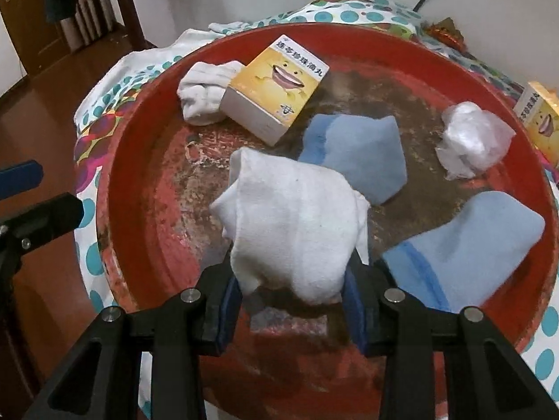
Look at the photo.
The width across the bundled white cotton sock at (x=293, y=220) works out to 65 mm.
